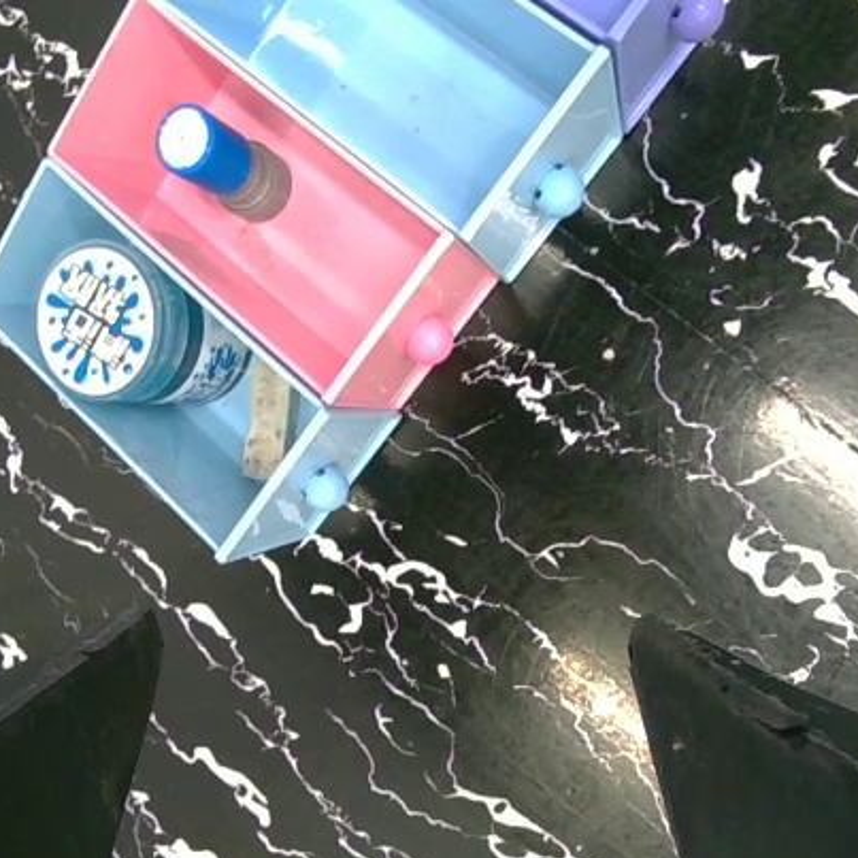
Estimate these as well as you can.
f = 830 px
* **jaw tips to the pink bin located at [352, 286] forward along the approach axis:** 23.8 cm
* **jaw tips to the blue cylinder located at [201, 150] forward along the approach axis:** 23.3 cm
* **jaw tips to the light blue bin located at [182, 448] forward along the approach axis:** 18.3 cm
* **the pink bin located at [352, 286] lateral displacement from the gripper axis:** left: 2.3 cm
